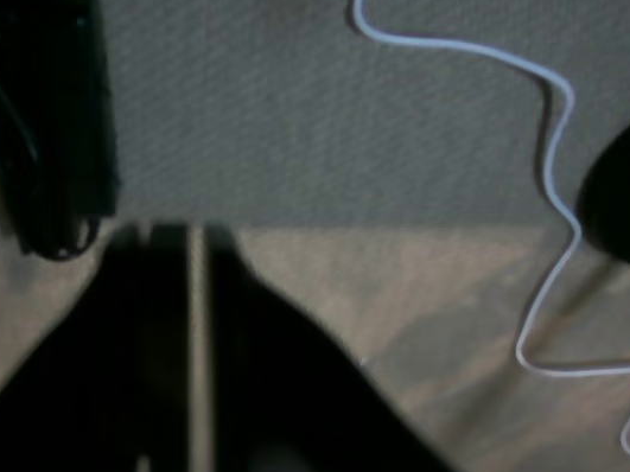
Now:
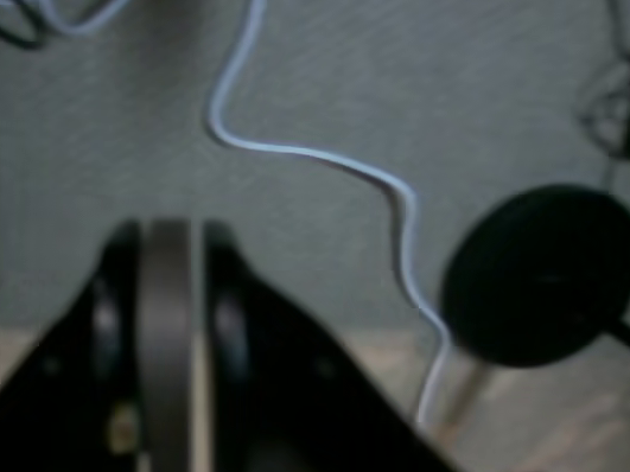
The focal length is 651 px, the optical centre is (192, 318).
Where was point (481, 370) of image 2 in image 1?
[609, 266]
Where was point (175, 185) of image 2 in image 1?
[307, 80]
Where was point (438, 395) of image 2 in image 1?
[558, 287]
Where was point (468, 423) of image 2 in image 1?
[583, 313]
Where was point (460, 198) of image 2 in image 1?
[626, 89]
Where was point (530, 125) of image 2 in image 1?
out of view
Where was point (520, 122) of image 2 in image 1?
out of view
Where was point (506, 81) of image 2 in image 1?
out of view
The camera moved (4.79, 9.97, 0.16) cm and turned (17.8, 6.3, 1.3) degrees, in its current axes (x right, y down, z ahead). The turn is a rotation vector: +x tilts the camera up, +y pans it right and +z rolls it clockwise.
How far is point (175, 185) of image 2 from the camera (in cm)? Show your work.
Same point in image 1: (307, 80)
Lens distortion: small
With the camera's turn undone = (307, 80) rotated by (-17.8, -6.3, -1.3) degrees = (226, 292)
Parallax in y = 292 - 185 = 107 px
Pixels from centre = 292 - 318 = -26 px
Depth = (focal length * move down - pixels from centre * move ahead) / parallax = (651 * 9.97 - (-26) * 0.16) / 107 = (6490.47 - (-4.16)) / 107 = 6494.63 / 107 = 60.7 cm
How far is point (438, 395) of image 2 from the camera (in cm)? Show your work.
Same point in image 1: (558, 287)
Lens distortion: small
With the camera's turn undone = (558, 287) rotated by (-17.8, -6.3, -1.3) degrees = (480, 482)
Parallax in y = 482 - 395 = 87 px
Pixels from centre = 482 - 318 = 164 px
Depth = (focal length * move down - pixels from centre * move ahead) / parallax = (651 * 9.97 - 164 * 0.16) / 87 = (6490.47 - 26.24) / 87 = 6464.23 / 87 = 74.3 cm
